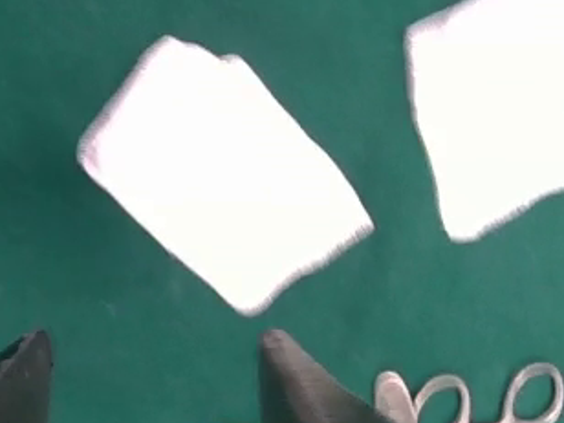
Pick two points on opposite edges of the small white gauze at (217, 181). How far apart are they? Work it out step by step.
Physical size ≈ 4.8 cm
Edges: (159, 240), (286, 113)
Apparent size = sqrt((286 - 159)^2 + (240 - 113)^2) = 180 px
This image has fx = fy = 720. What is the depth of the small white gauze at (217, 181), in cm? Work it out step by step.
Distance from the camera = focal length * physical size / apparent size = 720 * 4.8 / 180 = 19.2 cm
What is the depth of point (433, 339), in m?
0.228
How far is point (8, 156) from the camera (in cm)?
17.9
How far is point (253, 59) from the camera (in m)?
0.185
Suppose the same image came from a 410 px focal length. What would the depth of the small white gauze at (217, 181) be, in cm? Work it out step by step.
Distance from the camera = focal length * physical size / apparent size = 410 * 4.8 / 180 = 10.9 cm
